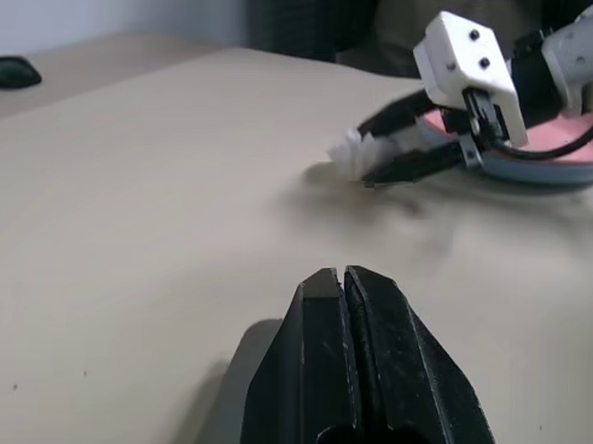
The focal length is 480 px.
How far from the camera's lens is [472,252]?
295 mm

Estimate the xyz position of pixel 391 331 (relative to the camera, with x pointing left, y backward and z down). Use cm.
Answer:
(-1.4, -6.9, 1.6)

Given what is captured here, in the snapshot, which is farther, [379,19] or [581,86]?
[379,19]

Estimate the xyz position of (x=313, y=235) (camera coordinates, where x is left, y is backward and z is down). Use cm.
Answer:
(-1.1, -30.3, 0.9)

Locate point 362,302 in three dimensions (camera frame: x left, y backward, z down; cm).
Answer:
(-1.1, -7.5, 1.3)

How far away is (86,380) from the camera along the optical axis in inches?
7.85

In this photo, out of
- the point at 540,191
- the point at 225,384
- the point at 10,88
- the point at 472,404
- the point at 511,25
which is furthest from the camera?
the point at 511,25

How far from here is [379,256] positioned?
0.943ft

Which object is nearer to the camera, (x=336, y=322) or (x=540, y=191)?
(x=336, y=322)

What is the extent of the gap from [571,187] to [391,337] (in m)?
0.37

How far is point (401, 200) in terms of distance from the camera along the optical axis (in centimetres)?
34.6

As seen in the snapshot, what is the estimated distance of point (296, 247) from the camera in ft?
0.95

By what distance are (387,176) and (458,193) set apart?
68 millimetres

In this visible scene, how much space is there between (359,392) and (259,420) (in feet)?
0.04

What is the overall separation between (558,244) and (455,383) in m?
0.29

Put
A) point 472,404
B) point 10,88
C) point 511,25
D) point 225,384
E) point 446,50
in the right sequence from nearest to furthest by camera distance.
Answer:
point 472,404
point 225,384
point 446,50
point 10,88
point 511,25

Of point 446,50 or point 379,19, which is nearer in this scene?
point 446,50

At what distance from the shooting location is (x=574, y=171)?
361 mm

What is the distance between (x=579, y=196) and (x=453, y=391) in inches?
14.33

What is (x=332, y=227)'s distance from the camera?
1.025 ft

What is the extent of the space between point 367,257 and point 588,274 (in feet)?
0.43

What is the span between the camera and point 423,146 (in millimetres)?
345

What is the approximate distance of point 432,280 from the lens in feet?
0.89
